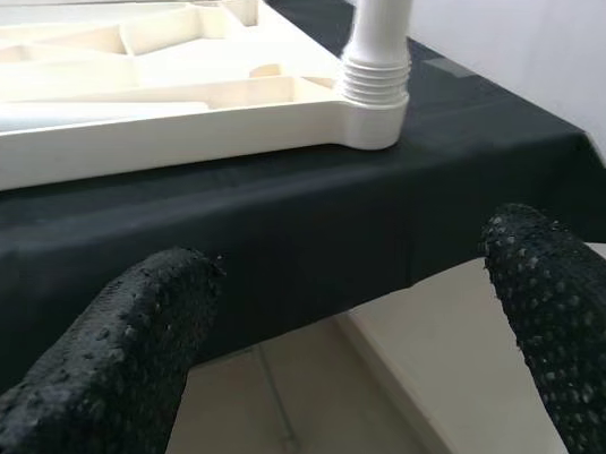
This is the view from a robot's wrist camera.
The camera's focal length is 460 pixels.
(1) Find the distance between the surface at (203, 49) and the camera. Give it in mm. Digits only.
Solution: 453
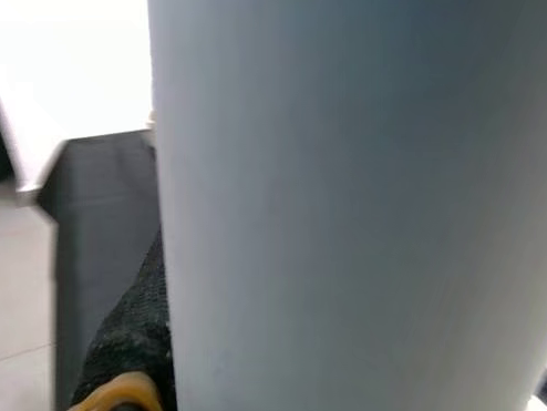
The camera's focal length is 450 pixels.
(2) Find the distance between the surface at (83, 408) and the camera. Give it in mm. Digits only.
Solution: 63
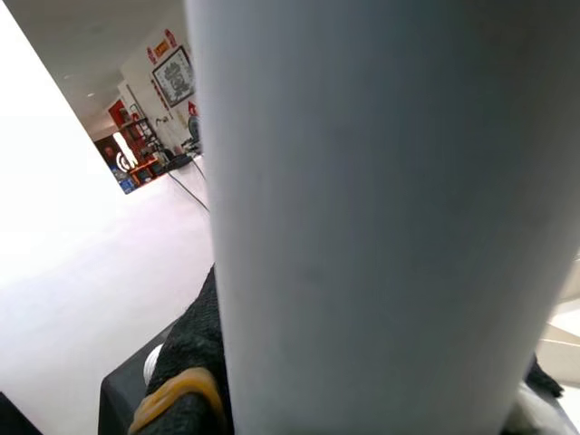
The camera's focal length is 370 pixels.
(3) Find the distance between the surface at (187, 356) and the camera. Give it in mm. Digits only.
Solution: 70
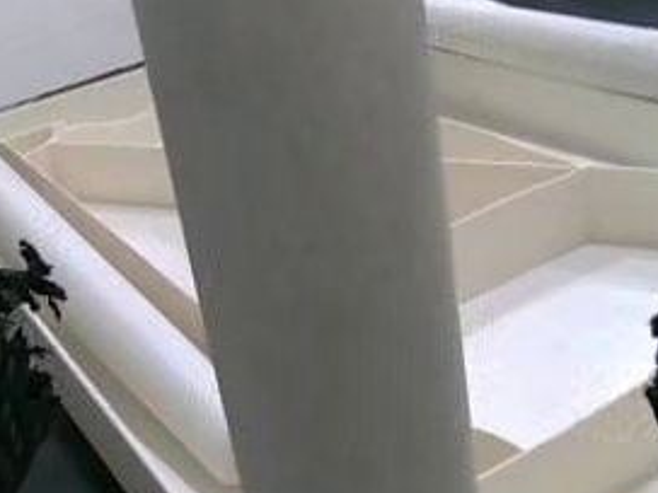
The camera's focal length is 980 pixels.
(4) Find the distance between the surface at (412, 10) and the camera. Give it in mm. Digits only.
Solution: 110
